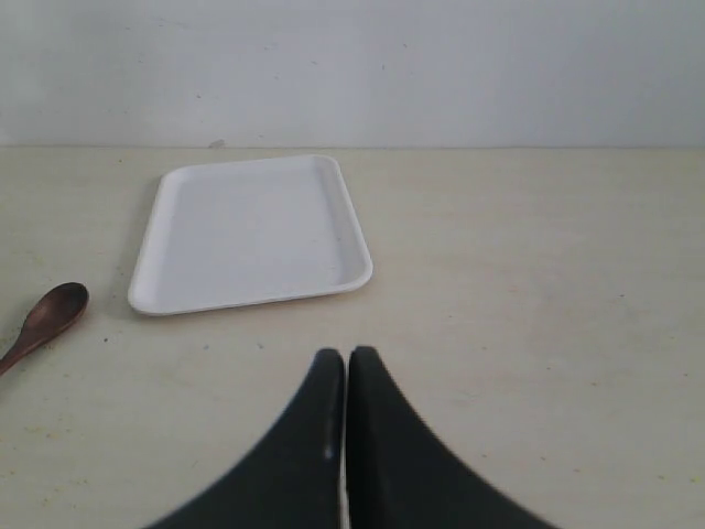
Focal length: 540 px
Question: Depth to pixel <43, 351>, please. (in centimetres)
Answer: 39.6 cm

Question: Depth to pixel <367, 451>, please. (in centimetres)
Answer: 7.9 cm

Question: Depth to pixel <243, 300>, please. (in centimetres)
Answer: 42.5 cm

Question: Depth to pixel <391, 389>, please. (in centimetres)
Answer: 9.7 cm

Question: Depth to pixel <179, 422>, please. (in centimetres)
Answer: 33.9 cm

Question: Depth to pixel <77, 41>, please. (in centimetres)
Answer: 62.6 cm

